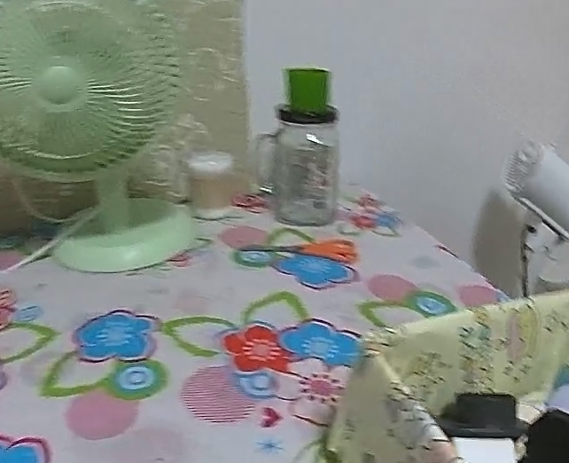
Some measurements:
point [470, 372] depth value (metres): 0.326
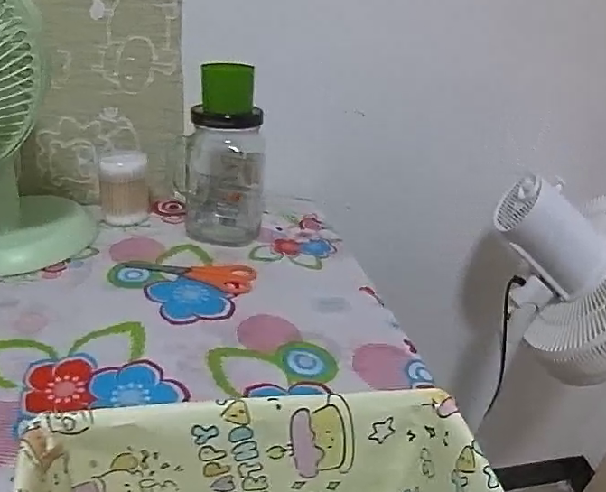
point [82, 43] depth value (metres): 0.581
